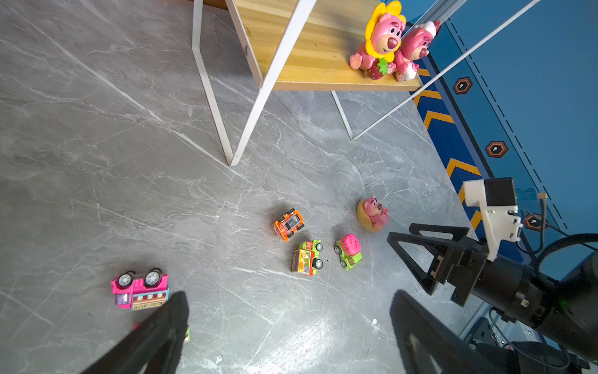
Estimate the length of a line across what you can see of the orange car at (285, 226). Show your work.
True size ≈ 4.5 cm
Edge pixels: (278, 234), (300, 214)
Apparent size = √((300 - 278)² + (234 - 214)²) = 30 px
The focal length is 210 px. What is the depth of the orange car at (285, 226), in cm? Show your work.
Depth = focal length · true size / apparent size = 210 · 4.5 / 30 = 31.5 cm
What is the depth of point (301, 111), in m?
0.42
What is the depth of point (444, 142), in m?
0.68
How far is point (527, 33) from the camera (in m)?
0.51
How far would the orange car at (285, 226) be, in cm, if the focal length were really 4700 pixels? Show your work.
Depth = focal length · true size / apparent size = 4700 · 4.5 / 30 = 705.0 cm
